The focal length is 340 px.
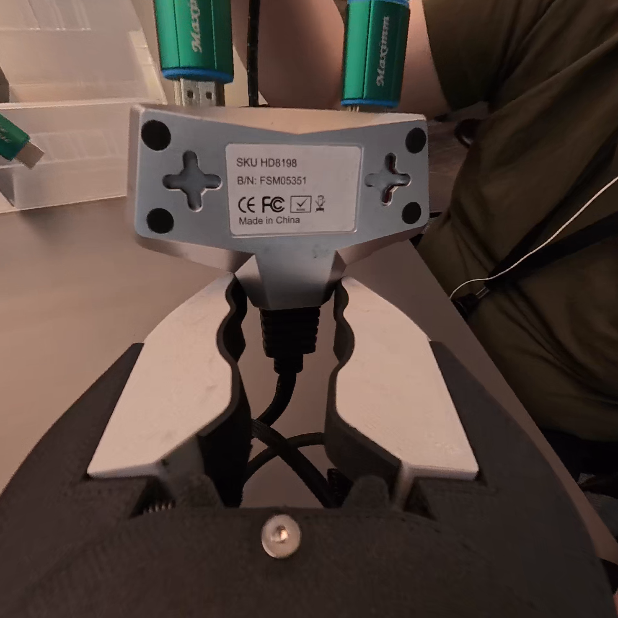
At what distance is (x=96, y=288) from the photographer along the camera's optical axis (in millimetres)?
269

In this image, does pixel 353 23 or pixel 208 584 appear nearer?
pixel 208 584

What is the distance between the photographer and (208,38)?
0.290ft

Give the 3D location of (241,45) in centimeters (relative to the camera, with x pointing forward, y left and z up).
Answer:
(31.4, 6.6, 25.4)

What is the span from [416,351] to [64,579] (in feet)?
0.27

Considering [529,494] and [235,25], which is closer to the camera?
[529,494]

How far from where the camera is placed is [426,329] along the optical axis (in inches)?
12.65

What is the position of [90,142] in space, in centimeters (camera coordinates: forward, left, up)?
(25.1, 17.1, 13.1)

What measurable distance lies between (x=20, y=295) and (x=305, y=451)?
0.25 metres

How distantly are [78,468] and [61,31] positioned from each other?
470 millimetres

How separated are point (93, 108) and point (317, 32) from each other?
0.617 ft

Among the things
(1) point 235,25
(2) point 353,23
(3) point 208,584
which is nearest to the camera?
(3) point 208,584

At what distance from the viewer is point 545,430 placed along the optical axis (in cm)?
43.3

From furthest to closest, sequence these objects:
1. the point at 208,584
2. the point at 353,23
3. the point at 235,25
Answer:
the point at 235,25 > the point at 353,23 > the point at 208,584

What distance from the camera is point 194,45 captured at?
0.09 metres

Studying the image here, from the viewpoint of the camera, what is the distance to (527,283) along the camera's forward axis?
1.151 ft

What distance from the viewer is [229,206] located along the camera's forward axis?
9.8 cm

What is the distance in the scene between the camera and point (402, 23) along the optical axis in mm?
99

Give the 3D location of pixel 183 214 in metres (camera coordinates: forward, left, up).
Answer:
(0.096, 0.037, 0.028)

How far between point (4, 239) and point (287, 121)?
0.31 metres

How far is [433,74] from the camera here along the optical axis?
323 millimetres

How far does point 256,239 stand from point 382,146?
0.161 ft
